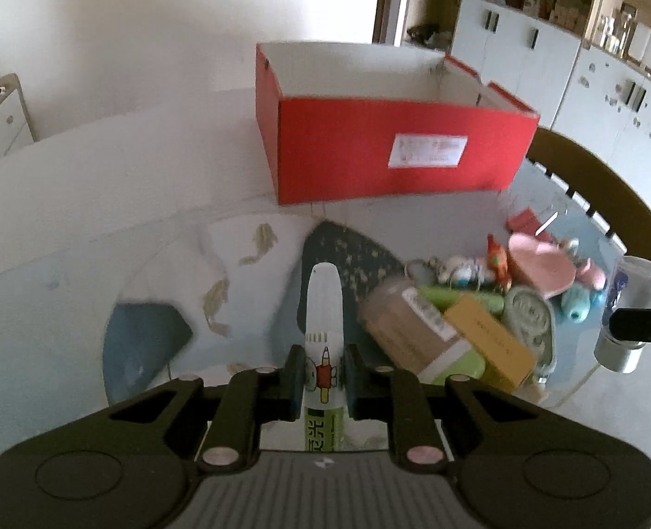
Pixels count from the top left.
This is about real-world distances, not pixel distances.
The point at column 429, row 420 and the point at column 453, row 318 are 5.7 inches apart.
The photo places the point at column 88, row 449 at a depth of 2.0 inches.
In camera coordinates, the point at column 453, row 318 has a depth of 7.9 inches.
